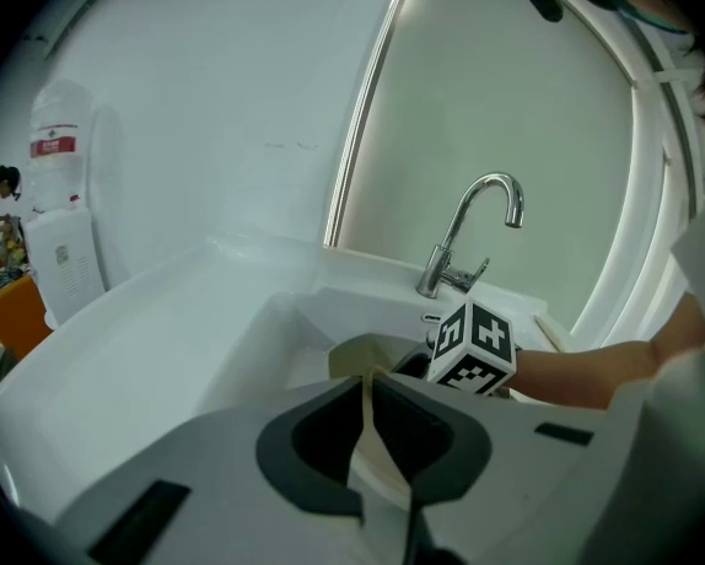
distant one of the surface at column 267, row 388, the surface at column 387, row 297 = surface at column 387, row 297
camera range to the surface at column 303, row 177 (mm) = 340
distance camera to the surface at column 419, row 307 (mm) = 337
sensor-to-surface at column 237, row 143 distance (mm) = 309
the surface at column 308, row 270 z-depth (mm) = 369
